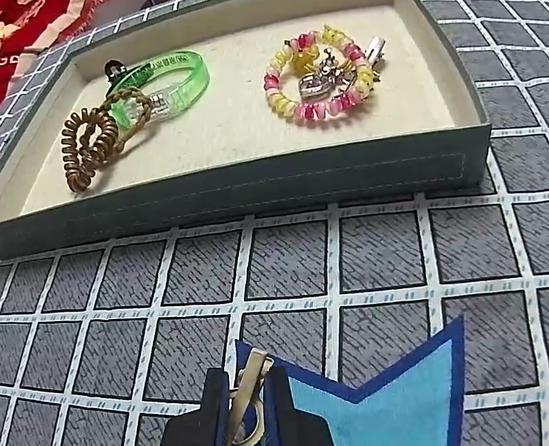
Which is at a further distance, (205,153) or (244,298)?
(205,153)

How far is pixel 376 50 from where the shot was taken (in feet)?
0.804

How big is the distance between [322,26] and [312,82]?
90 millimetres

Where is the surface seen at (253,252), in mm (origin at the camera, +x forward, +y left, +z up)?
(183, 9, -13)

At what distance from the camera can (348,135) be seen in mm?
211

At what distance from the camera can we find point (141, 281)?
19.1 cm

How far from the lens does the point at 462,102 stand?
0.604 feet

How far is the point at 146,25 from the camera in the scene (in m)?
0.323

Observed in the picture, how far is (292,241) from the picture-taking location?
0.182m

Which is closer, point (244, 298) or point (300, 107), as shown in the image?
point (244, 298)

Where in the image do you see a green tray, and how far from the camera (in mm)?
(254, 194), 184 mm

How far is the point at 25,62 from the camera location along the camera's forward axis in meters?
0.998

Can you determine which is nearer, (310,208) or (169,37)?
(310,208)

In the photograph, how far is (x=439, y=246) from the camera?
0.531 ft

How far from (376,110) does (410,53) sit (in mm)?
66

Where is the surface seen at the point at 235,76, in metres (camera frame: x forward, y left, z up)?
(0.274, 0.025, 0.101)

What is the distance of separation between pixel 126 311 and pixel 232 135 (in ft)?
0.371

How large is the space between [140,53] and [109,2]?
1426mm

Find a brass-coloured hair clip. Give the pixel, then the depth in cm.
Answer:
(247, 411), 12.4 cm
